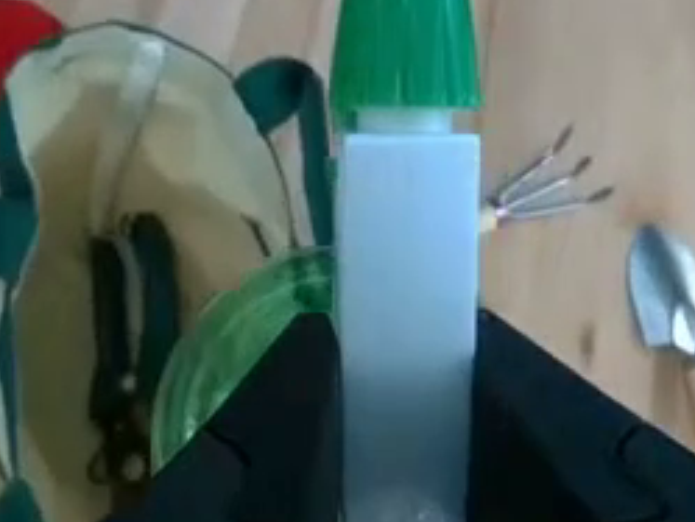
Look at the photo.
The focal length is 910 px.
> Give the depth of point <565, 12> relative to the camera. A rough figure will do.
Roughly 54cm from the viewpoint.
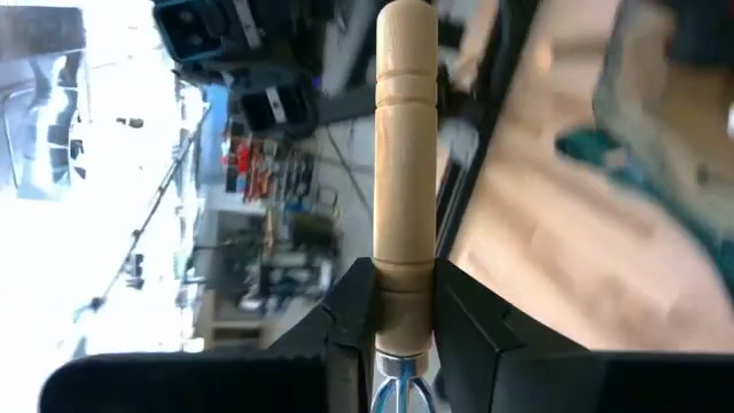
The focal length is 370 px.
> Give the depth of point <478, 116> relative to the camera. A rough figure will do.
Roughly 55cm from the viewpoint.
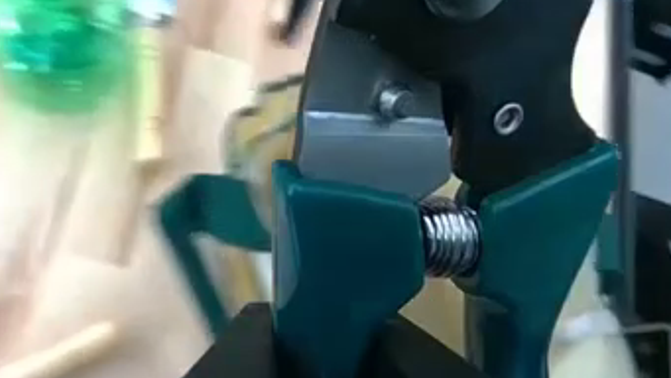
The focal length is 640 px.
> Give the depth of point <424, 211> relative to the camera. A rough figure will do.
Roughly 10cm from the viewpoint.
